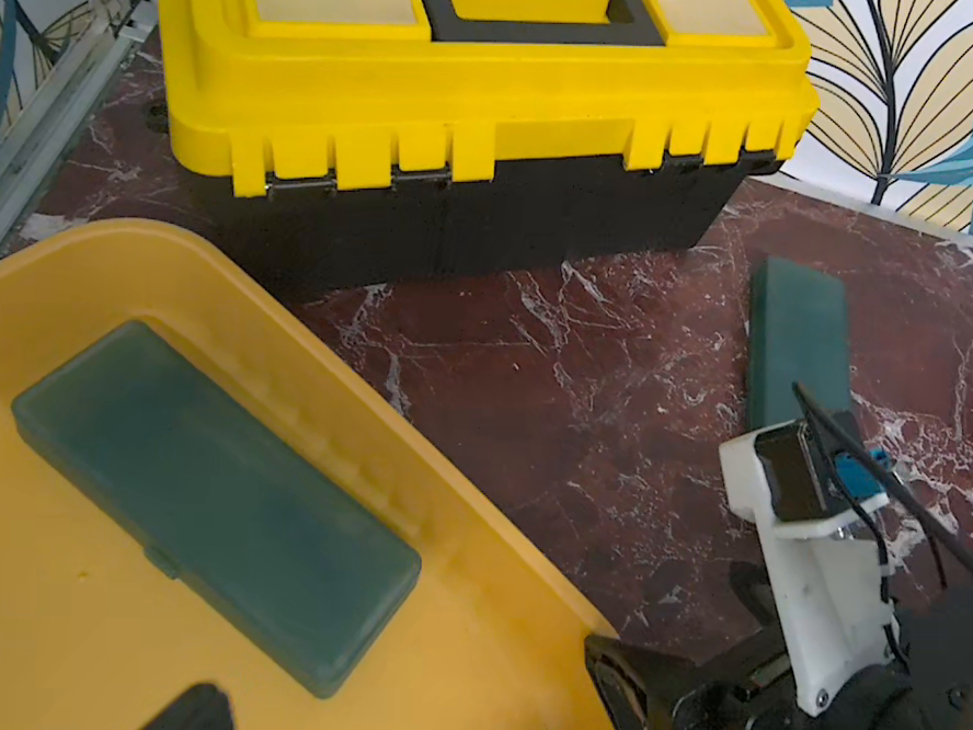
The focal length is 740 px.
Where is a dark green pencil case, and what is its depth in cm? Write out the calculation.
Pixel: (216, 502)
Edge pixels: (59, 368), (379, 635)
Size in pixels = sqrt((379 - 59)**2 + (635 - 368)**2) = 417 px
Real size ~ 19.5 cm
Distance = focal length * real size / size in pixels = 740 * 19.5 / 417 = 34.6 cm
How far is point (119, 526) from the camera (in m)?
0.35
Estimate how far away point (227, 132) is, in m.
0.31
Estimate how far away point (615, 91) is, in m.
0.39
